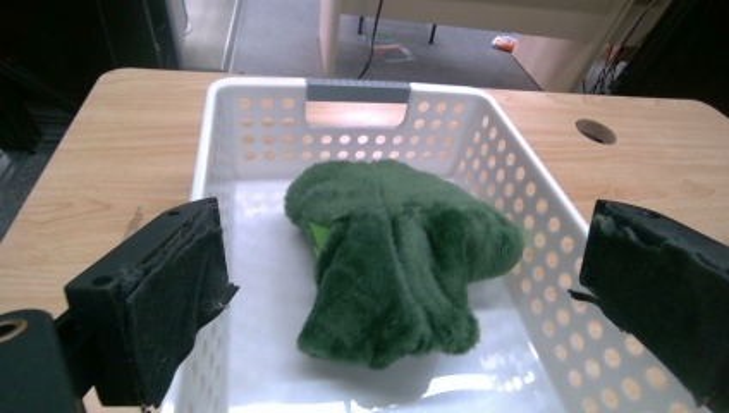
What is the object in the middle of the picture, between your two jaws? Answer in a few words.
A fuzzy dark green plush item
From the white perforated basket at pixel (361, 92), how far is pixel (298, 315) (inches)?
Close to 6.5 inches.
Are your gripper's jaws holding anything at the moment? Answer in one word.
No
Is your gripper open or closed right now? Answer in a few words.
It is open.
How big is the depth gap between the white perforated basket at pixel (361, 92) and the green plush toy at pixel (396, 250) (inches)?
3.2 inches farther.
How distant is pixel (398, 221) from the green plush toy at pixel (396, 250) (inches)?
They're about 0.7 inches apart.
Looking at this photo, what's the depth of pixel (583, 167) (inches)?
15.5 inches or so.
